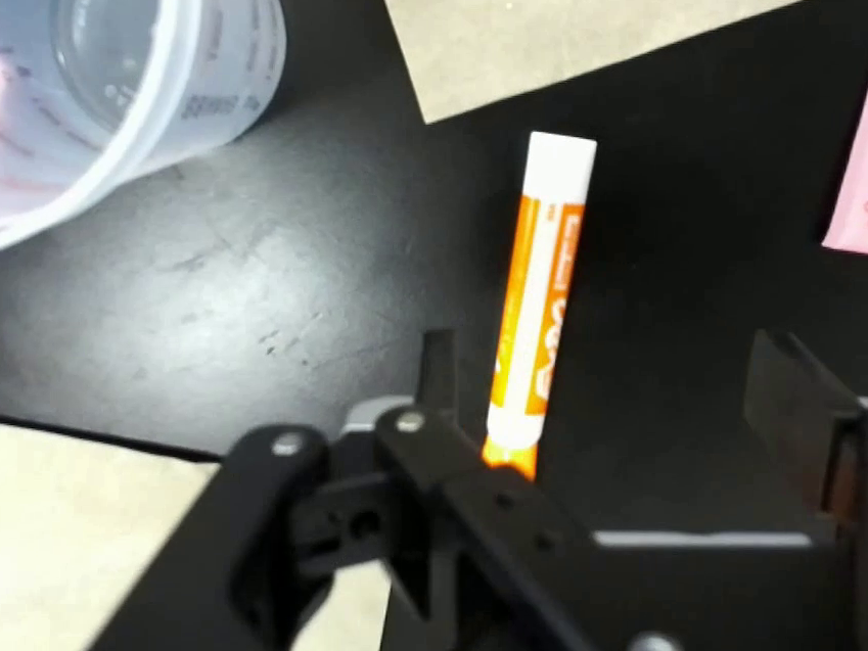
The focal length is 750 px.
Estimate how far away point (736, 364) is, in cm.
23.3
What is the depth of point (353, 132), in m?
0.219
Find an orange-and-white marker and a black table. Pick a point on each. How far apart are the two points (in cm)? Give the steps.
Orange-and-white marker: pixel (536, 296), depth ~ 21.8 cm
Black table: pixel (705, 173), depth ~ 22.1 cm
Offset across the image ~ 6.2 cm
Depth offset = 22.1 - 21.8 = 0.3 cm
Straight-line distance = sqrt(offset across the image**2 + depth offset**2) = sqrt(6.2**2 + 0.3**2) = 6.2 cm
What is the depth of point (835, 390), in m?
0.134
